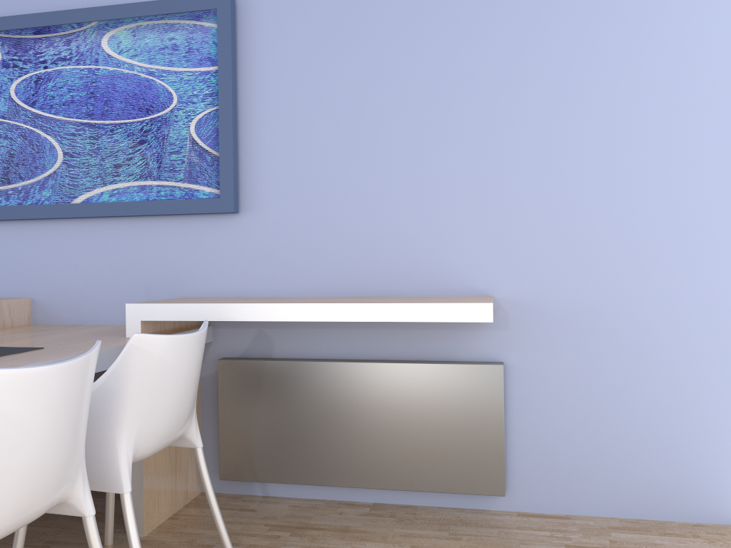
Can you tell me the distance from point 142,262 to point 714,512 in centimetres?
248

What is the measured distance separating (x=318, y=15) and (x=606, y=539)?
2273 millimetres

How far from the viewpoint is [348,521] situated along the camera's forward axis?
94.0 inches

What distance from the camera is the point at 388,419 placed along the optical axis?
2479 mm

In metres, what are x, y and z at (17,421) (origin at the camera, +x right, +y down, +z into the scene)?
(-0.67, 0.29, 1.23)

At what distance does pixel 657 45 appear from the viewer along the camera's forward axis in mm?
2340

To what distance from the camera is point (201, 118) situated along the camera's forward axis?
8.64 feet

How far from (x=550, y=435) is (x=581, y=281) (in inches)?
23.8

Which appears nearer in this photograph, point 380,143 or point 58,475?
point 58,475

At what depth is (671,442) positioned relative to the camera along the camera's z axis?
2.35 metres

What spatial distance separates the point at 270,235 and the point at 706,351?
1739mm

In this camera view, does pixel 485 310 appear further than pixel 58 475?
Yes

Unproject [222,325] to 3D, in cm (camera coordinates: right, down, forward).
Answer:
(-61, 22, 270)

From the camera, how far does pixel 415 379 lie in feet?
8.06

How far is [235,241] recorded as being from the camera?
2682 millimetres

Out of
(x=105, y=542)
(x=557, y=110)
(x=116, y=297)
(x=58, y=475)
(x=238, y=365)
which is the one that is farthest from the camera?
(x=116, y=297)

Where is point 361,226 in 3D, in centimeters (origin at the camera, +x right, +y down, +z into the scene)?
(-2, -19, 257)

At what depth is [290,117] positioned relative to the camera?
2.63m

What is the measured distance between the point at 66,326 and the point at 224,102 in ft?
3.92

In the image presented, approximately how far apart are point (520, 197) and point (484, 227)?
0.18 metres

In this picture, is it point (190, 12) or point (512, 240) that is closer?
point (512, 240)

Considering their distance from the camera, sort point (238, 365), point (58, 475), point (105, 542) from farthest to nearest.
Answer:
point (238, 365) > point (105, 542) > point (58, 475)

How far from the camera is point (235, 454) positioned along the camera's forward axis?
261 cm
